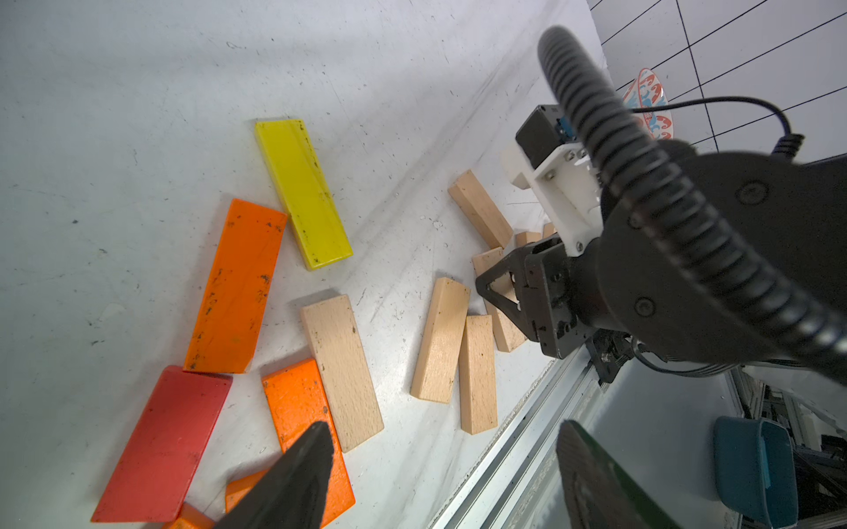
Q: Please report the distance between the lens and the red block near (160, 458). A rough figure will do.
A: Around 14 cm.
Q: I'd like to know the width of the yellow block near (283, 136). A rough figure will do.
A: Around 3 cm.
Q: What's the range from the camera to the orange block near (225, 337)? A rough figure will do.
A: Around 16 cm.
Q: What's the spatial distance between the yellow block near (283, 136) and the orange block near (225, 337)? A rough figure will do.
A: Around 12 cm.
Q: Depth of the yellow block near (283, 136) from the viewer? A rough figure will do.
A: Around 19 cm.
